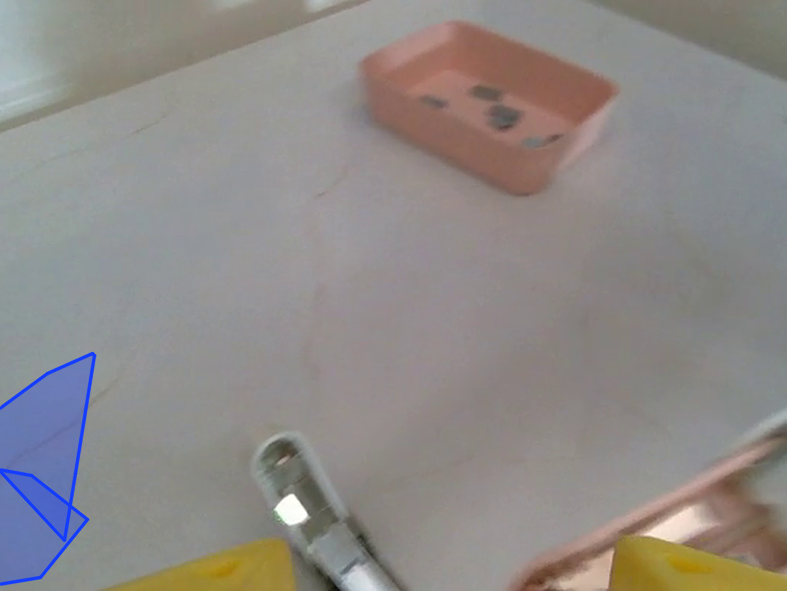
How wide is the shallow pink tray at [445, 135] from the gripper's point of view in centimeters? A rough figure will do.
roughly 19 cm

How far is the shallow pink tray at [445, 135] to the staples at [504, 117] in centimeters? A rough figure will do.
roughly 8 cm

